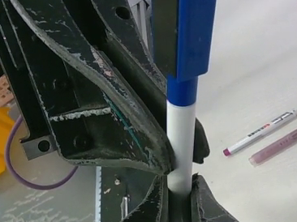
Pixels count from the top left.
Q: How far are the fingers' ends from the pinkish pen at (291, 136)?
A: Looks like 252 mm.
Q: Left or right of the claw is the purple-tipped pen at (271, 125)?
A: I'd say right.
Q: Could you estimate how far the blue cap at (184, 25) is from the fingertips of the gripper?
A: That's about 88 mm.
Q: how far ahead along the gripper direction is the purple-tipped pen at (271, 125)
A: Still 182 mm.
